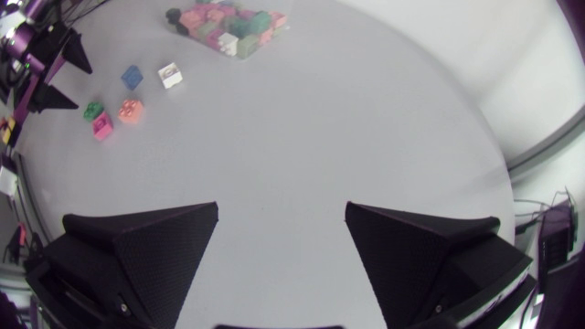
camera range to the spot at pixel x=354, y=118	31 centimeters
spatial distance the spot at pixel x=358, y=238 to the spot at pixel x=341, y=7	62 centimeters
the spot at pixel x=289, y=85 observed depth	32 centimeters
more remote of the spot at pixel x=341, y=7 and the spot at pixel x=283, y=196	the spot at pixel x=341, y=7
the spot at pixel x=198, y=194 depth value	24 centimeters
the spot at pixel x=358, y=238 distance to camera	10 centimeters
